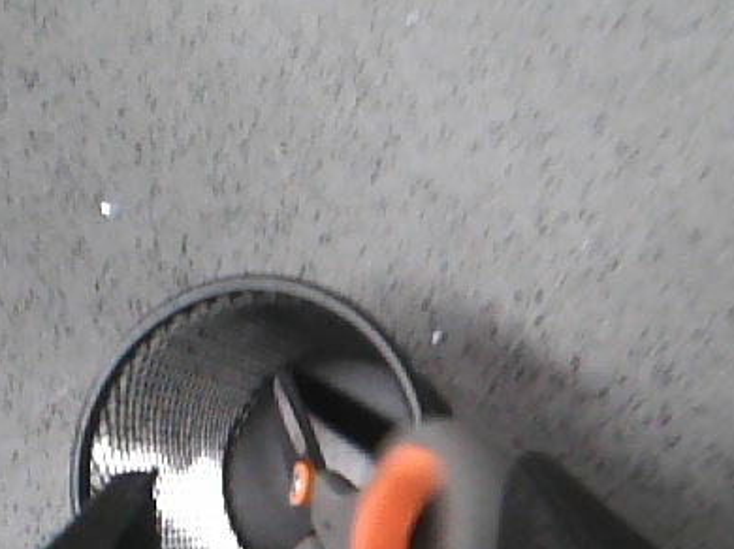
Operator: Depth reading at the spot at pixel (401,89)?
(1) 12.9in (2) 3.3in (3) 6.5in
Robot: 1
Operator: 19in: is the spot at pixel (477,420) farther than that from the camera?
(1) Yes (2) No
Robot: 2
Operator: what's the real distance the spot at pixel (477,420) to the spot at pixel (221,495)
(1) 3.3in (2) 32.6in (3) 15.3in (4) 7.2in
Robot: 1
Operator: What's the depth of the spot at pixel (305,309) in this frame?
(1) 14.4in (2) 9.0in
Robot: 2
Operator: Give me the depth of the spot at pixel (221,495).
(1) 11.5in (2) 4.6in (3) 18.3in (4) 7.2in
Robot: 1
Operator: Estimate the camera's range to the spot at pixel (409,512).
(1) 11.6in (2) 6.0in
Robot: 2
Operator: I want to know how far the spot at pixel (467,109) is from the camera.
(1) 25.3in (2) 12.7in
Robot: 2
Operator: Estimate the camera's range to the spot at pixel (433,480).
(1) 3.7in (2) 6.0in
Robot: 2
